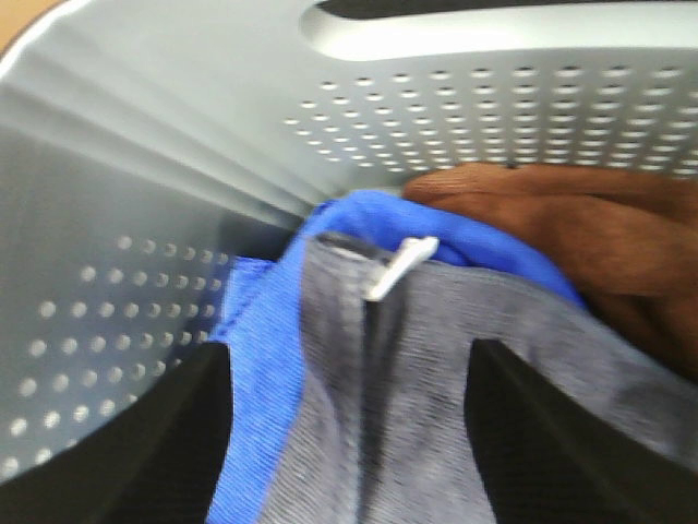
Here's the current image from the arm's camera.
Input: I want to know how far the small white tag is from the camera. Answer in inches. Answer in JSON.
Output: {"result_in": 5.9}
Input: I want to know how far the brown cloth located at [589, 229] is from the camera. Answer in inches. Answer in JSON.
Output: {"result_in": 7.1}
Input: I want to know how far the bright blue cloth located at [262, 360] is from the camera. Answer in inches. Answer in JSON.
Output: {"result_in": 6.9}
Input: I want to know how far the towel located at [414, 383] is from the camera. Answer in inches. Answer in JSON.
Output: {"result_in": 6.5}
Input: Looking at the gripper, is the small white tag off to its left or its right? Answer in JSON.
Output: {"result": "right"}
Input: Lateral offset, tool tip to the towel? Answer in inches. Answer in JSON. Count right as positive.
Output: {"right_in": 0.8}
